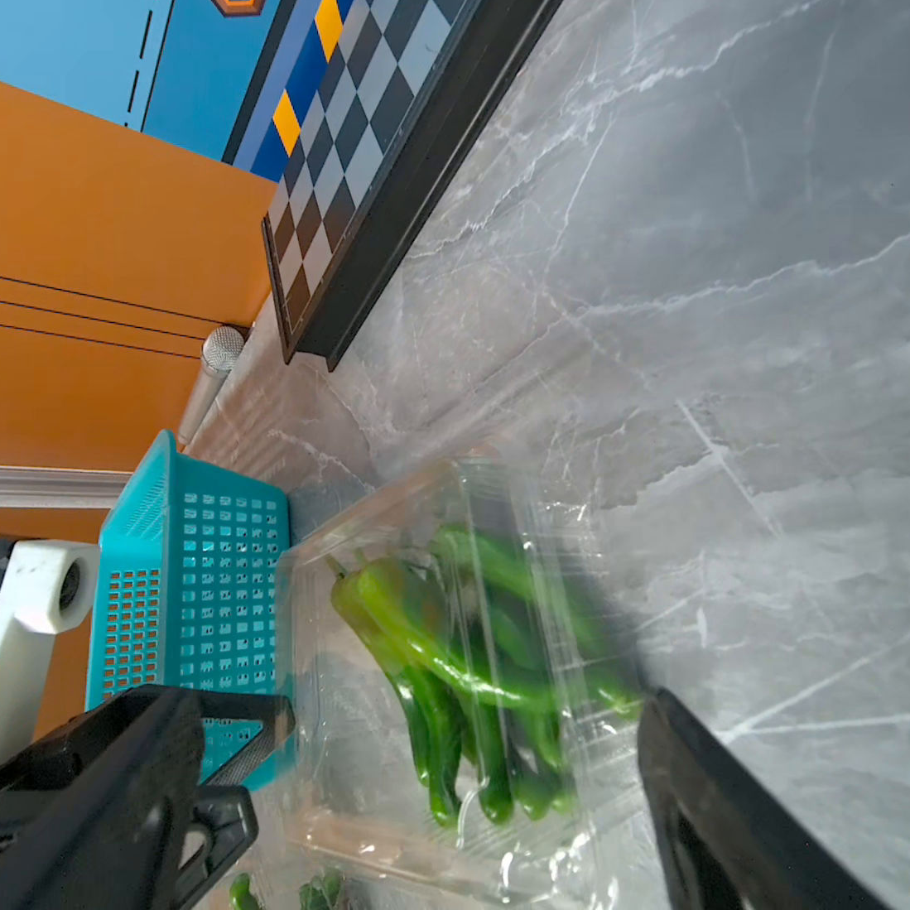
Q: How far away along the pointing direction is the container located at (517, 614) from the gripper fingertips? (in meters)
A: Around 0.104 m forward.
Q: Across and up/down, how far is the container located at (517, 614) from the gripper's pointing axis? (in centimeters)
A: Shift 4.0 cm right and 8.4 cm down.
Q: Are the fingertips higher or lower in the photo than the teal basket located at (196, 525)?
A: The fingertips are lower in the photo.
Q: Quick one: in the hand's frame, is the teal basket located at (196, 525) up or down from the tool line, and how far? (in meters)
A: Shift 0.167 m down.
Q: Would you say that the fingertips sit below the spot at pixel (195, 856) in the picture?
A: No.
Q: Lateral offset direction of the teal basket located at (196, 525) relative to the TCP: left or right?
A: Hmm, left.
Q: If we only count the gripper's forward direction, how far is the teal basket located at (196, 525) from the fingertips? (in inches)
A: 10.2 in.
